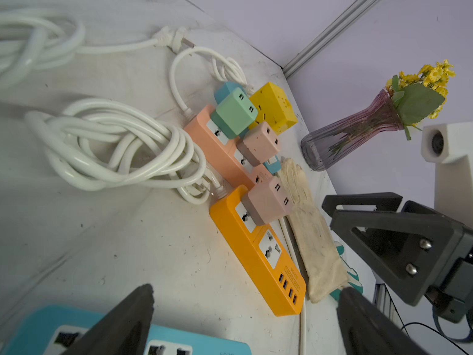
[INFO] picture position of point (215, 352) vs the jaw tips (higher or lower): lower
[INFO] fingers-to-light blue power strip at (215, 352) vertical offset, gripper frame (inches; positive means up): -3.6
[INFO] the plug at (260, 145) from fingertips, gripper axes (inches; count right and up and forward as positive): (0.6, 0.2, 7.9)
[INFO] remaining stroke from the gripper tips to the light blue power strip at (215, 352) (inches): 0.9
